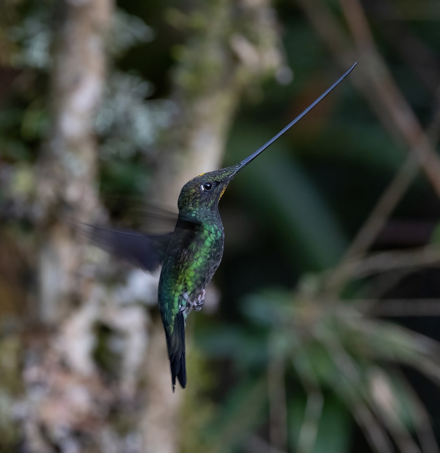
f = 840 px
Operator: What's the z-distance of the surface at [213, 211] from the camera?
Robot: 465 millimeters
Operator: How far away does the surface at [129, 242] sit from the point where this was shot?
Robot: 512 millimeters
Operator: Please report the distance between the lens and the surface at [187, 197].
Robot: 474 millimeters
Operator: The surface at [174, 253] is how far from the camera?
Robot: 498 millimeters
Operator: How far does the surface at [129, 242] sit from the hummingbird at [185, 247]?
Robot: 43 millimeters
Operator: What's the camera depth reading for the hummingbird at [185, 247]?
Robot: 487 millimeters
